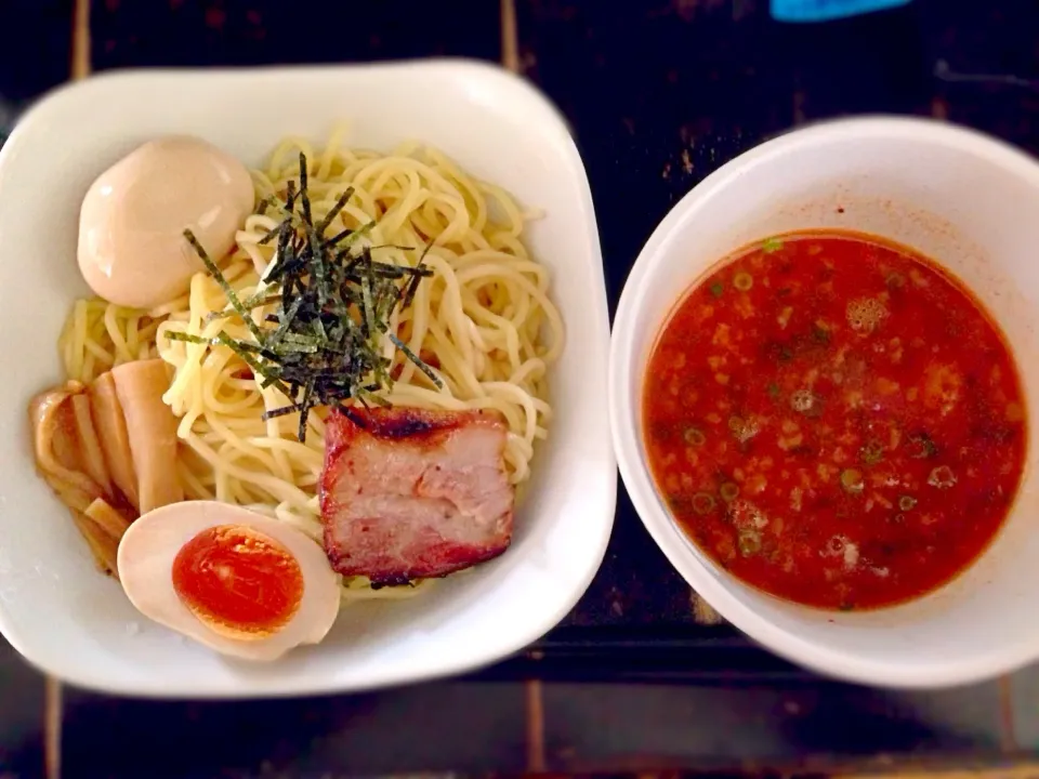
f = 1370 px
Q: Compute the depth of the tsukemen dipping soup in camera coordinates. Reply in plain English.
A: Looks like 33.9 centimetres.
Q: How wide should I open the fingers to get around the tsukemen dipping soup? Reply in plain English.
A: roughly 9.6 centimetres
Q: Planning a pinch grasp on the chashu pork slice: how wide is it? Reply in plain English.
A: Close to 4.7 centimetres.
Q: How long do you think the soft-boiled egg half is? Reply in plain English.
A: It's about 5.7 centimetres long.
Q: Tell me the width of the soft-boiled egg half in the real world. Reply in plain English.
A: About 3.5 centimetres.
